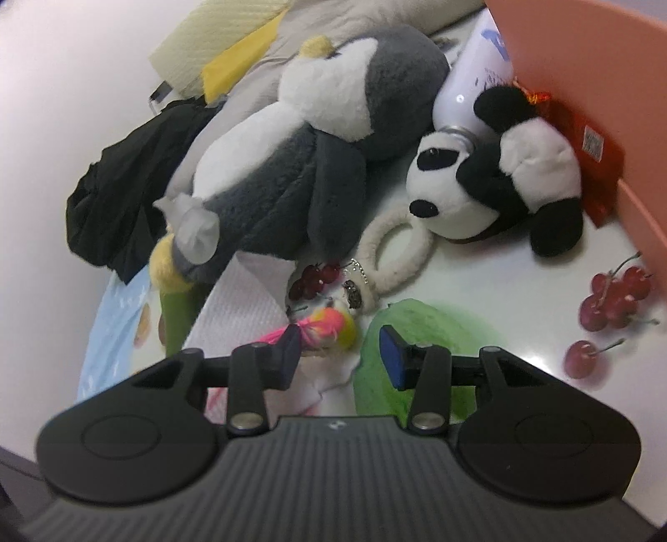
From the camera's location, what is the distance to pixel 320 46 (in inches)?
8.51

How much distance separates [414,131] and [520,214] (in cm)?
10.9

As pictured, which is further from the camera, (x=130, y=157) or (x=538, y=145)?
(x=130, y=157)

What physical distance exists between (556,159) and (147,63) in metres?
2.162

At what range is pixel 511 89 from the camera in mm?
136

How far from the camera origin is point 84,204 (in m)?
0.504

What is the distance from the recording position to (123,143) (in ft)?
2.006

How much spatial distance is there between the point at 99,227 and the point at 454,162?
2.272 feet

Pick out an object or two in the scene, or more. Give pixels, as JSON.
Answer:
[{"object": "pink tassel", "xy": [329, 327]}]

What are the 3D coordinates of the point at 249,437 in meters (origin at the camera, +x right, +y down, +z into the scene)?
(-0.017, 0.035, 0.051)

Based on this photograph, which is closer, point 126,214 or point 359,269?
point 359,269

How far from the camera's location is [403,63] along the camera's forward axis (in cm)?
19.2

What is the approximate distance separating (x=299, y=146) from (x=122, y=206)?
0.535 metres

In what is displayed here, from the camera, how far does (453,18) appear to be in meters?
0.357

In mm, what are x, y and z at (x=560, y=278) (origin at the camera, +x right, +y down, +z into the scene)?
(118, 11, 134)

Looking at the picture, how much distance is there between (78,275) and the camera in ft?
3.589

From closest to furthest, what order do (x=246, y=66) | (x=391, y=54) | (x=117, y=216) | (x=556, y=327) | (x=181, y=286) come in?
(x=556, y=327) → (x=391, y=54) → (x=181, y=286) → (x=117, y=216) → (x=246, y=66)

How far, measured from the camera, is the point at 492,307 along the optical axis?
0.151 metres
